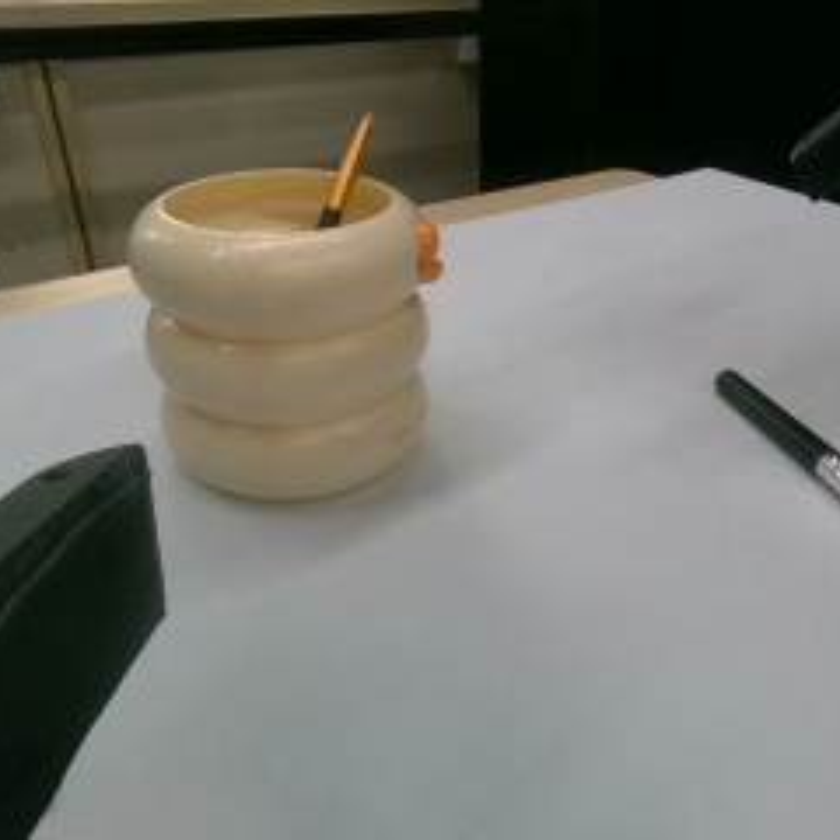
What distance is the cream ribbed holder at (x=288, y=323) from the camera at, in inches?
9.2
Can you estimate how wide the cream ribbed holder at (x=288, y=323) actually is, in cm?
9.6
